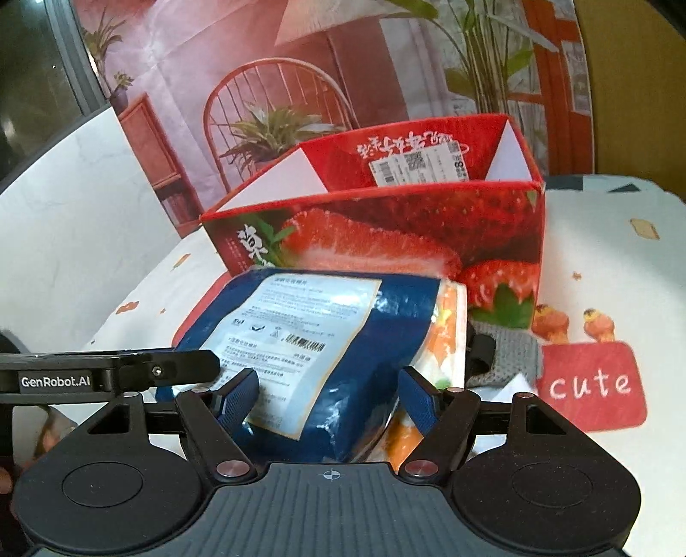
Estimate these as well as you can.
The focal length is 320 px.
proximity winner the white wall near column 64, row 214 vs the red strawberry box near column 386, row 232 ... the red strawberry box
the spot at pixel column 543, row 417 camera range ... 7.0 cm
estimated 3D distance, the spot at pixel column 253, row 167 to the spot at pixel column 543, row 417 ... 85.3 cm
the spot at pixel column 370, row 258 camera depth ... 25.4 cm
